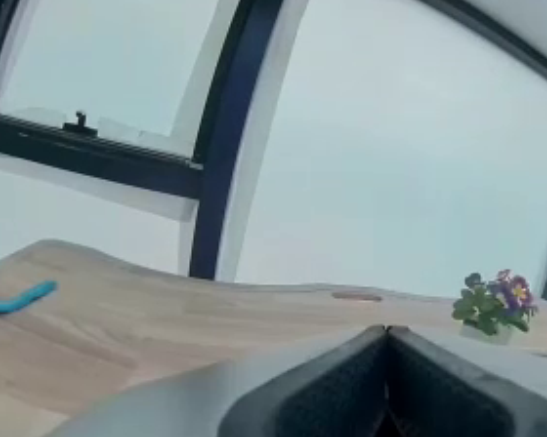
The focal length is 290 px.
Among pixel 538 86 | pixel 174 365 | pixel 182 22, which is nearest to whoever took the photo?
pixel 174 365

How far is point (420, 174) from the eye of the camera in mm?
962

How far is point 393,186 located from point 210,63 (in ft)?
2.358

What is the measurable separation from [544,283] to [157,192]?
1.768 metres

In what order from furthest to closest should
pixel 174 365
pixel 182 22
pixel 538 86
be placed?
pixel 538 86
pixel 182 22
pixel 174 365

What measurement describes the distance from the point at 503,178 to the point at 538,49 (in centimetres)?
62.4

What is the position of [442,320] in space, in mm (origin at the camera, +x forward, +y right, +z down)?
(549, 346, 234)

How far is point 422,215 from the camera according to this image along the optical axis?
998 millimetres

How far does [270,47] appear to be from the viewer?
84.3 cm

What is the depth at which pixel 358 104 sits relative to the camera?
0.899m

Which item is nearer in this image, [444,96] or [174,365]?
[174,365]

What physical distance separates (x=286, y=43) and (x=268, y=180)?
1.427 ft

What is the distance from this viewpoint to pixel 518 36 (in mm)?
778

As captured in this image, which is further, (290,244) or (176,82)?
(290,244)

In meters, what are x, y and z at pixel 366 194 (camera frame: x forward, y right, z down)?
(0.968, 0.311, -0.082)

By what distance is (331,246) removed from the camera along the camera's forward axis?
100.2cm

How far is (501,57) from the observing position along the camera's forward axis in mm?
862

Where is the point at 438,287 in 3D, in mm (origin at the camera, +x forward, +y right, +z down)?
(1075, 659, 307)

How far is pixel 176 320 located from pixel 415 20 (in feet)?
3.714

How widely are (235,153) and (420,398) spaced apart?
0.795 metres

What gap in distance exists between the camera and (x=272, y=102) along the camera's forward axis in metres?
0.888

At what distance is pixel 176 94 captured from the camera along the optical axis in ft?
2.852
